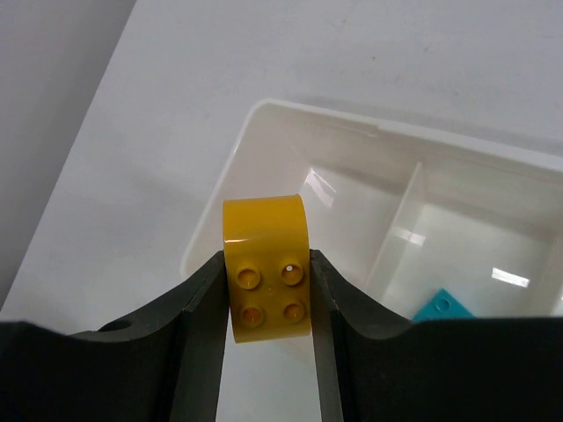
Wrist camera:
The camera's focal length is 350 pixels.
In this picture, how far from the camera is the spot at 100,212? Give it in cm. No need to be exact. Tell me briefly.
From the viewpoint of this photo, the spot at 100,212 is 45 centimeters away.

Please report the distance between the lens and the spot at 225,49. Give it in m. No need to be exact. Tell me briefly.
The spot at 225,49 lies at roughly 0.41 meters from the camera.

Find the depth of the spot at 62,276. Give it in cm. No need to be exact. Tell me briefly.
The estimated depth of the spot at 62,276 from the camera is 46 centimeters.

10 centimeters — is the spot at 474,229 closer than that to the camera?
nope

